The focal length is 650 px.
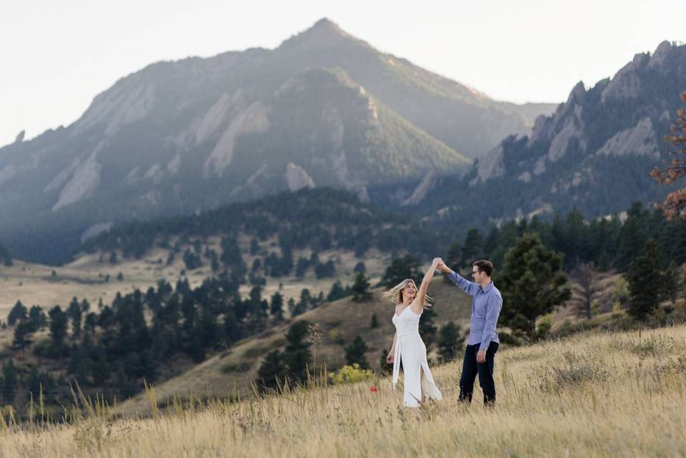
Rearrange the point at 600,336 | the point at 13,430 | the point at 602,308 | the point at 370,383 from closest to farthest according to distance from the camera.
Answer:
1. the point at 13,430
2. the point at 370,383
3. the point at 600,336
4. the point at 602,308

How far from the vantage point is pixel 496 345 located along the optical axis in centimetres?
967

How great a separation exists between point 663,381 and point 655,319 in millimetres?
16716

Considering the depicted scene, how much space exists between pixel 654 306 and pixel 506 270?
10.9 meters

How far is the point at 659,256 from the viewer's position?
51.8 m

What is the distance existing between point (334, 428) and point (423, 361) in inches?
79.7

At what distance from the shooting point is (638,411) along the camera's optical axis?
7.34 meters

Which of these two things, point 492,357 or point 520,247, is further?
point 520,247

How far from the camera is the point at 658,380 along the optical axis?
356 inches

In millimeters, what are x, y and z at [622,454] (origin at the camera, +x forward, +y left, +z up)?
(6031, -2597, -2098)

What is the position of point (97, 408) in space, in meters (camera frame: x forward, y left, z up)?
(8.60, 3.26, -2.38)

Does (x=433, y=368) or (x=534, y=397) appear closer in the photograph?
(x=534, y=397)

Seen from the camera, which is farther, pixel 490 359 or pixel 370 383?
pixel 370 383

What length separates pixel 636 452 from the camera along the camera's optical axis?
594 cm

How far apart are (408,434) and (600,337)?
40.1 ft

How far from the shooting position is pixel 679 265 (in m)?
72.7

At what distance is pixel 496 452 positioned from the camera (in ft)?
21.2

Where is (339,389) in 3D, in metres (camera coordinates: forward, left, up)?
(12.97, 0.06, -3.21)

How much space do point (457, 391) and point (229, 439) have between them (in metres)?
5.37

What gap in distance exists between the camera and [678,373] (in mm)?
9445

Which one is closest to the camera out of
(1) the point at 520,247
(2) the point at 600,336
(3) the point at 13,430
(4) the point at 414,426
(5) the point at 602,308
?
(4) the point at 414,426

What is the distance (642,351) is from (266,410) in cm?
786

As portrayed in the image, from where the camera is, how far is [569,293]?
4516 cm
